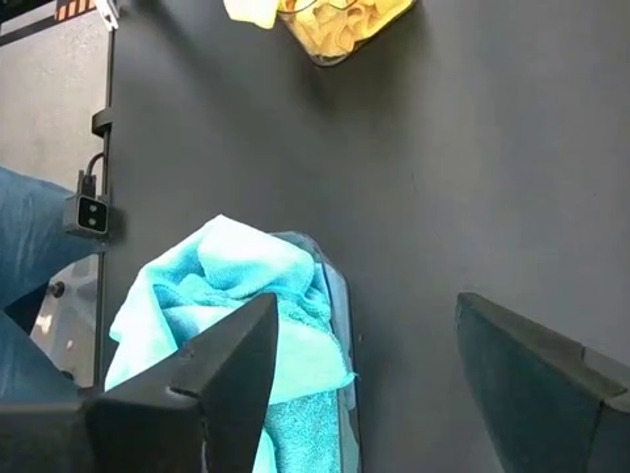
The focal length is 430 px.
> How far back from the lens is pixel [358, 397]? Round it. Tell me briefly.
41 centimetres from the camera.
> What's the distance to pixel [4, 225] from the camera position? Round it. Tell me briefly.
Somewhere near 79 centimetres.
> How far is pixel [349, 192] from where the picture was taken? Round it. Tell me briefly.
Somewhere near 46 centimetres.
> Can you see whether pixel [605, 302] or pixel [268, 373] is farther from the camera? Answer in a sentence.
Pixel [605, 302] is further away.
> How far is pixel [509, 54] from me, looking through this camera? Round it. Tell me briefly.
Close to 44 centimetres.
> What is the depth value of pixel [315, 300]? Round it. Tell me briefly.
Depth: 37 centimetres.
